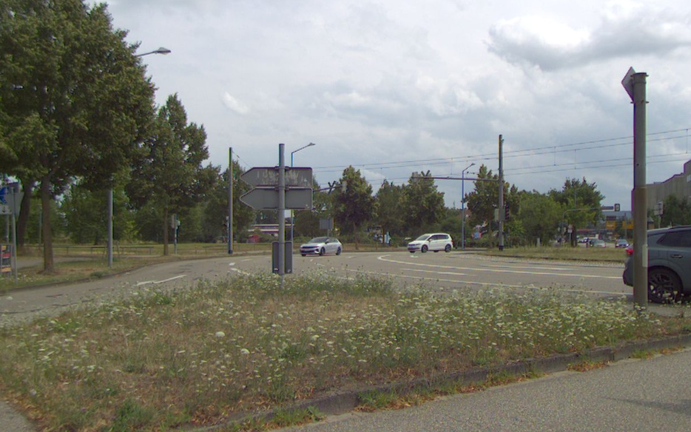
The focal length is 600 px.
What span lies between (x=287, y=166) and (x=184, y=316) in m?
6.64

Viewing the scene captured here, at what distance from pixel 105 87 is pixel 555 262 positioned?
60.1 ft

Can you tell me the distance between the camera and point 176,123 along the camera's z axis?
140 ft

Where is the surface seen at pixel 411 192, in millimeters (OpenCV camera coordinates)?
(7980, -2732, 73951)

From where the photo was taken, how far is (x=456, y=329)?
21.8 feet

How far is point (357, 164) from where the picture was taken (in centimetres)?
6945

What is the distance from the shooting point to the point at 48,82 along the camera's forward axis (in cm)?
2074

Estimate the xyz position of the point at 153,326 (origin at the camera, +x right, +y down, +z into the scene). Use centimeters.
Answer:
(-264, 145, 807)

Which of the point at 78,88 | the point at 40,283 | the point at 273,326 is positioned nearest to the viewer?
the point at 273,326

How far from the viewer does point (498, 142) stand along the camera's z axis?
46793mm

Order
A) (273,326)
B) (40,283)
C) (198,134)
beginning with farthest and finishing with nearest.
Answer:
(198,134), (40,283), (273,326)

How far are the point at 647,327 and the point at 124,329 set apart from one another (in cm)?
703

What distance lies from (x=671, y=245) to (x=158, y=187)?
3389 centimetres

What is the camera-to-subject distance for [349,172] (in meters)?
67.3

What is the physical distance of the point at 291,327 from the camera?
819 cm

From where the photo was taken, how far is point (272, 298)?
1183 centimetres

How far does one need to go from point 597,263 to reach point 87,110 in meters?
17.4

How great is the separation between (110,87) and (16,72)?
3263 millimetres

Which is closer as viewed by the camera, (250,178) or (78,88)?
(250,178)

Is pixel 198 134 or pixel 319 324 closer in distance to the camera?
pixel 319 324

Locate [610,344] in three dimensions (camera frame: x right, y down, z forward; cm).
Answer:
(309, 145, 705)

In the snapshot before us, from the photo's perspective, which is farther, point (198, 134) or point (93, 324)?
point (198, 134)

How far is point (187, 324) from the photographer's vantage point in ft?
27.9
